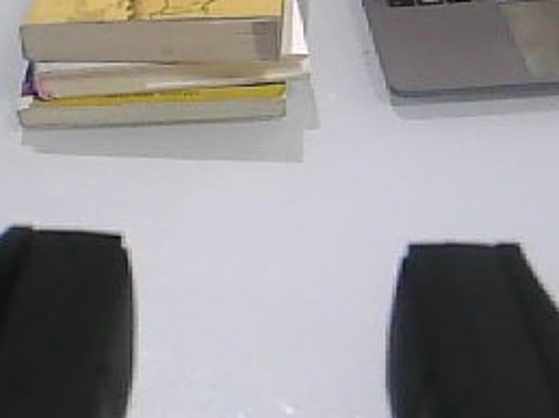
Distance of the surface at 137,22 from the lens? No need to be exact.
0.57 metres

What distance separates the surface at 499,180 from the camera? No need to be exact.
0.57 metres

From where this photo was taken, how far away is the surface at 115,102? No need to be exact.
0.60 metres

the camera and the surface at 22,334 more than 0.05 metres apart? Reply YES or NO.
YES

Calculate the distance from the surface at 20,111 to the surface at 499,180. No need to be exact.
0.27 metres

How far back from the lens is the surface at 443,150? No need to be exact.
0.59 metres

